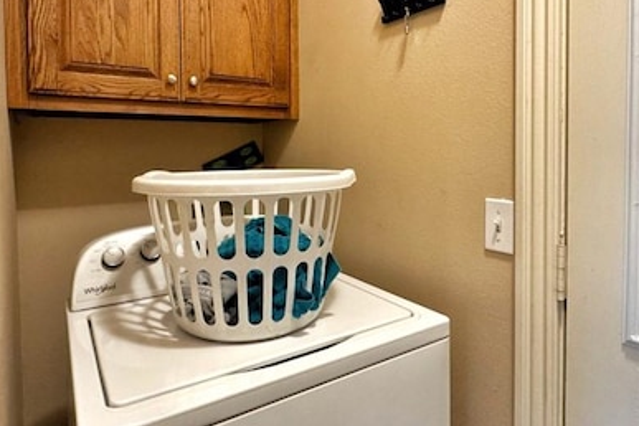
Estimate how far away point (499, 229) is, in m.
0.960
